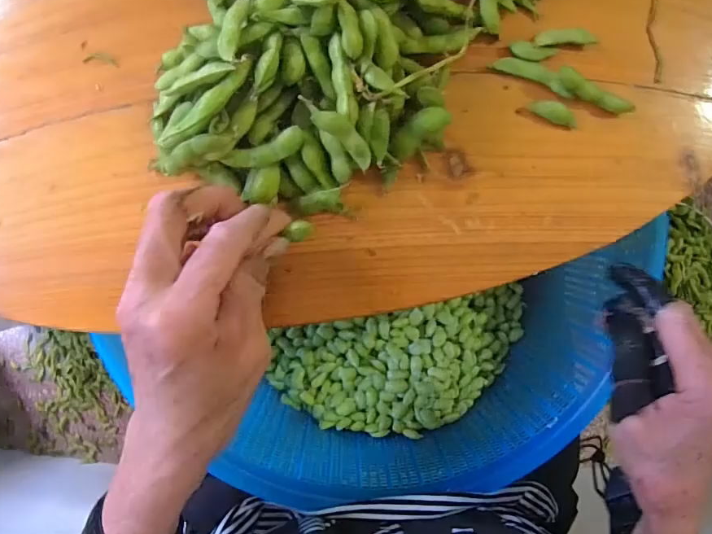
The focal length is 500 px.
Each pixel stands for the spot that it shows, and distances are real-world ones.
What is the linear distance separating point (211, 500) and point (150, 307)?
10.49 inches

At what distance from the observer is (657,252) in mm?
312

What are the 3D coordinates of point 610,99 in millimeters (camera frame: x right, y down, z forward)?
(145, -99, 248)

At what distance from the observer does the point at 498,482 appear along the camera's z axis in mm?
307

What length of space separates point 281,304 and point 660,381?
20.6 centimetres

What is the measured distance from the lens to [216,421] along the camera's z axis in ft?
0.694

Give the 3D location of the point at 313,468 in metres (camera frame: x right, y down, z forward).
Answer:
(-0.030, 0.142, 0.332)

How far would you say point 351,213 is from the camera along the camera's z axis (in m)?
0.262

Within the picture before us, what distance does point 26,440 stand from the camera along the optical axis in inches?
38.37

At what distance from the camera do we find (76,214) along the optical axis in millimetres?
263

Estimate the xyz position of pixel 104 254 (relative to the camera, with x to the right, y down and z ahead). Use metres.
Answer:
(-0.145, -0.010, 0.264)

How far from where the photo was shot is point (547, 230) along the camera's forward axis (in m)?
0.259

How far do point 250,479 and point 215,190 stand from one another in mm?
195

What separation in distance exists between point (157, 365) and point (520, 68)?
23.9cm

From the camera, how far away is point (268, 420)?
1.192 feet

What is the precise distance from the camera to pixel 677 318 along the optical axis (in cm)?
21.4
